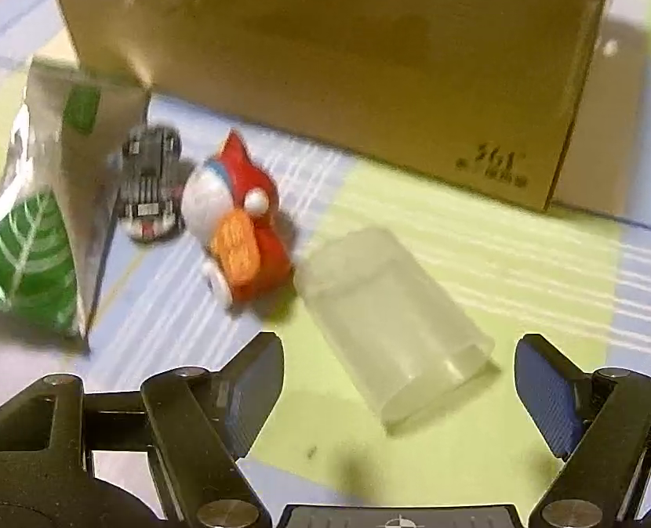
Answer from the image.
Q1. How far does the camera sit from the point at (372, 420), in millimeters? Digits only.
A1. 228

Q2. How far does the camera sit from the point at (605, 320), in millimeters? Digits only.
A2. 245

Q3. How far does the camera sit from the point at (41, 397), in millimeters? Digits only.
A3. 86

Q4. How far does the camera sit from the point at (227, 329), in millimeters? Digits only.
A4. 258

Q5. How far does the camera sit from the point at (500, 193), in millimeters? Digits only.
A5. 285

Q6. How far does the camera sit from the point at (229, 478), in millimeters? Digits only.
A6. 70

